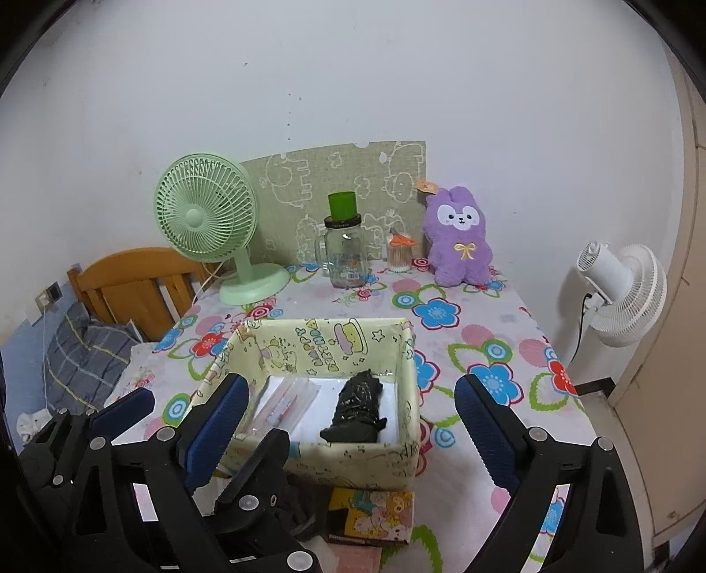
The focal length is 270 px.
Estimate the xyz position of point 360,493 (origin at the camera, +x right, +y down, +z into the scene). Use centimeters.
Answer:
(0.9, 16.9, 19.8)

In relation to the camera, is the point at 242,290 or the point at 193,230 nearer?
the point at 193,230

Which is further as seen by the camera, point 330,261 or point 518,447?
point 330,261

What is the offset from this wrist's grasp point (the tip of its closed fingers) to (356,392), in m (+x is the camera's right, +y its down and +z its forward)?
(0.005, 0.059, 0.149)

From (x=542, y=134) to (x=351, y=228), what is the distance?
0.542 meters

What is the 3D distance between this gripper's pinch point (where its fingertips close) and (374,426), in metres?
0.140

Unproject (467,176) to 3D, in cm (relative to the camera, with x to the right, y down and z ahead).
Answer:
(26.9, -29.0, 54.0)

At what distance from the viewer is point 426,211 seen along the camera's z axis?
0.547 m

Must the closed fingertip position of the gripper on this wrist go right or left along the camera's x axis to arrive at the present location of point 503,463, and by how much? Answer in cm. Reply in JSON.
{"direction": "right", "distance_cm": 4.7}

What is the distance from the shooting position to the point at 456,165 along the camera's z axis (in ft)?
1.738

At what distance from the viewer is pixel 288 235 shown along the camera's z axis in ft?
2.178

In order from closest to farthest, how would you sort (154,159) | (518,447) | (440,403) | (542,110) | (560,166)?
(518,447) → (440,403) → (542,110) → (560,166) → (154,159)

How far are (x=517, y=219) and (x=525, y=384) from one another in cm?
46.3

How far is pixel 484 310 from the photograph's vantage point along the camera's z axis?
443 millimetres

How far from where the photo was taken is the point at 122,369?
663 mm

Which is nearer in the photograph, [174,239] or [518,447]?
[518,447]

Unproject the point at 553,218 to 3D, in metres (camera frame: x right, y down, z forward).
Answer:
(0.539, -0.223, 0.551)

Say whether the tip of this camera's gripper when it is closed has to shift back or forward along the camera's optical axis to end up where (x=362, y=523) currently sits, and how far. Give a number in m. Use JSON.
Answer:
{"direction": "forward", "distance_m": 0.044}

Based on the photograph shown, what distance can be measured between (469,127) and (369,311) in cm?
47.2

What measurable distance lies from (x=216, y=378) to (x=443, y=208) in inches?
20.01

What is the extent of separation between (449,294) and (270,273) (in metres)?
0.401

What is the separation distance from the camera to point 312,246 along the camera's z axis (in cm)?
67.3

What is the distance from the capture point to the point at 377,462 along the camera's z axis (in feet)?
0.558

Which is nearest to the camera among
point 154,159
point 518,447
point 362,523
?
point 518,447

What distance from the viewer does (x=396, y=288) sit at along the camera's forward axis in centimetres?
53.6

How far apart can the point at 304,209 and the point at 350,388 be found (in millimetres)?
479

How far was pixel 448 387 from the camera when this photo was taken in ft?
1.036
